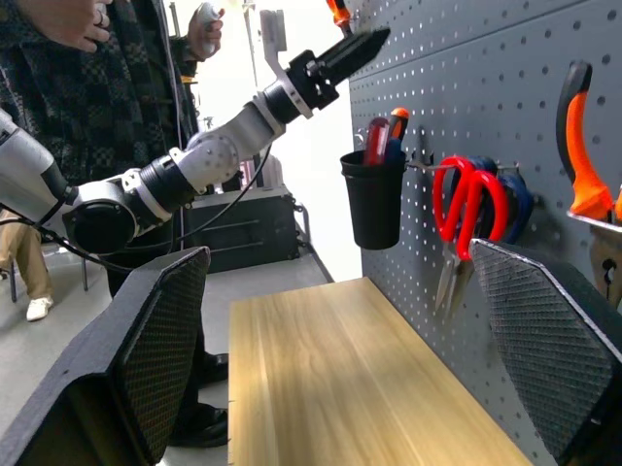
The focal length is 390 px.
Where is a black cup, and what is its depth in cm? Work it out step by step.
Pixel: (381, 230)
Opposite edges: (349, 200), (400, 200)
Apparent size = 400 - 349 = 51 px
Actual size: about 6.3 cm
Depth = focal length * actual size / apparent size = 390 * 6.3 / 51 = 48.2 cm
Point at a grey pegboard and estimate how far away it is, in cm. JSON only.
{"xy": [480, 89], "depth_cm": 33.6}
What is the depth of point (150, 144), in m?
0.83
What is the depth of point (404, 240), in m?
0.57
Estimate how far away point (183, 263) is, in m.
0.09
